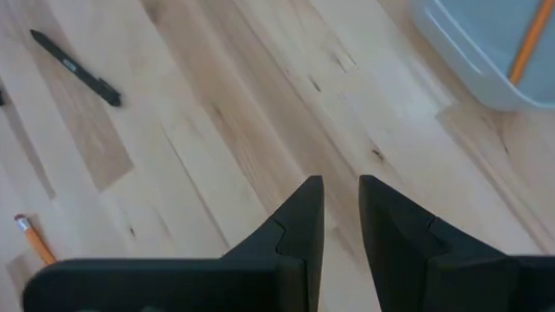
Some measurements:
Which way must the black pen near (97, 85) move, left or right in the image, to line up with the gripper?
Right.
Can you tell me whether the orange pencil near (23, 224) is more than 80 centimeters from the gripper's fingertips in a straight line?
No.
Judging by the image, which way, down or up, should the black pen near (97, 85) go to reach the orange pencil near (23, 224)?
Down.
